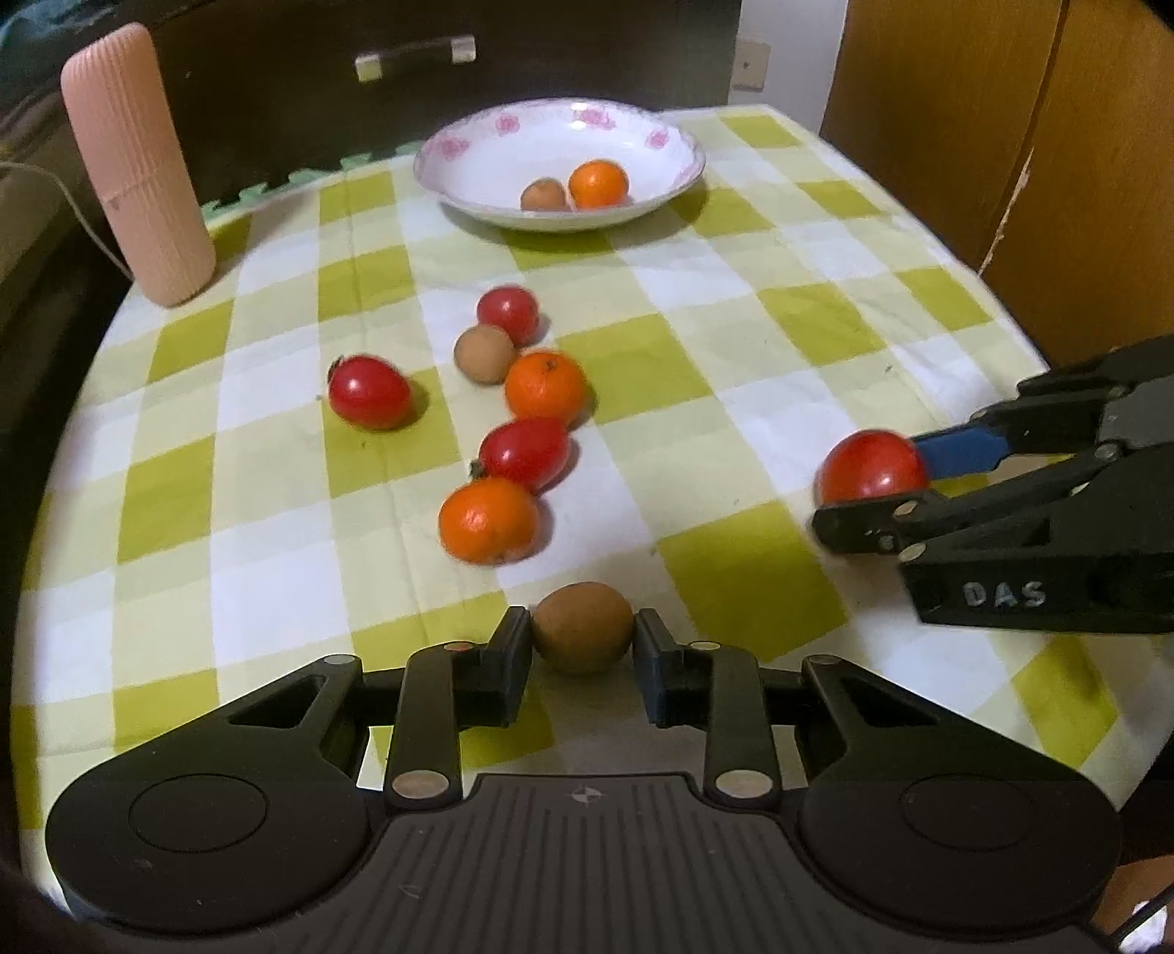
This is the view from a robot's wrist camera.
If the robot clears objects from right to left in the image, which does it pick first, the tomato located at <870, 461> or the brown fruit located at <585, 621>? the tomato
Left or right: which direction should I push the tomato located at <870, 461> to widen its gap from the photo's centre line? right
